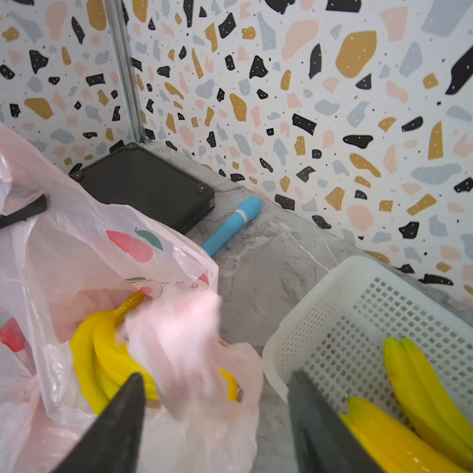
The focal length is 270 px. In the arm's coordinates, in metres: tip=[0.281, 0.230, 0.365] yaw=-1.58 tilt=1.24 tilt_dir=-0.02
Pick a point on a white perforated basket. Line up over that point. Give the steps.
White perforated basket: at (378, 294)
Where the gripper would land: below the picture
Error right in the picture ≈ 0.272 m
Error up in the picture ≈ 0.216 m
Picture right, in the arm's axes = (cos(yaw), sin(yaw)) = (cos(-1.58), sin(-1.58)) = (-0.009, -1.000)
Picture up, in the arm's axes = (-sin(yaw), cos(yaw)) = (1.000, -0.009)
Move = error right * picture right + error up * picture up = 0.272 * (-0.009, -1.000) + 0.216 * (1.000, -0.009) = (0.214, -0.274) m
Target = tip + move = (0.281, 0.230) + (0.214, -0.274) = (0.495, -0.044) m
Distance to move = sqrt(0.214^2 + (-0.274)^2) = 0.348 m
Already lined up (within 0.02 m)? 0.348 >= 0.02, so no
